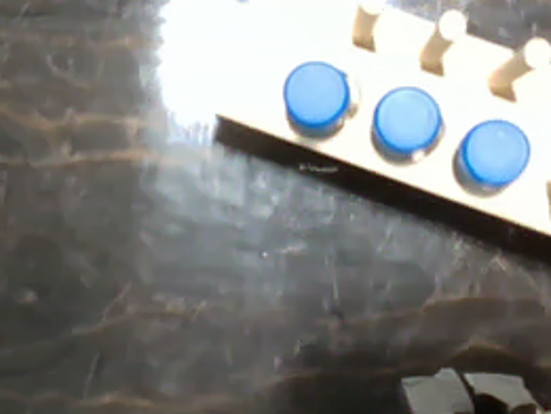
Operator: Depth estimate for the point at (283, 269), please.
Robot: The point at (283, 269) is at a depth of 377 millimetres.
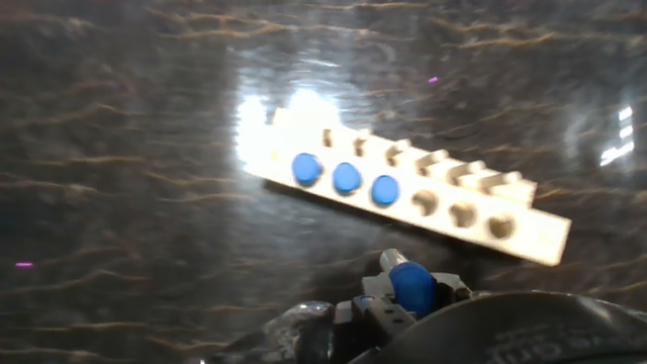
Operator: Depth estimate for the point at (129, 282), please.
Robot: The point at (129, 282) is at a depth of 402 millimetres.
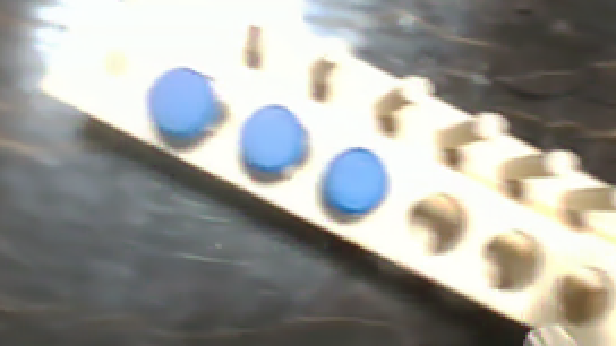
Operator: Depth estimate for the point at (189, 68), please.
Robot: The point at (189, 68) is at a depth of 300 millimetres.
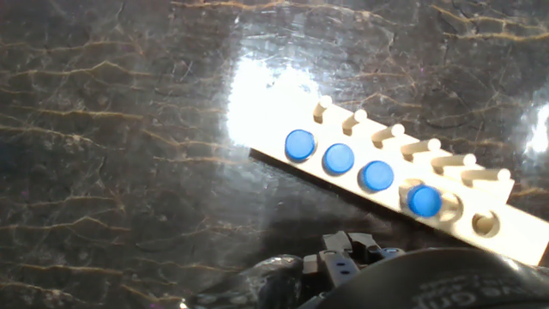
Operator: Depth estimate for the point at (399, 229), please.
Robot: The point at (399, 229) is at a depth of 365 millimetres.
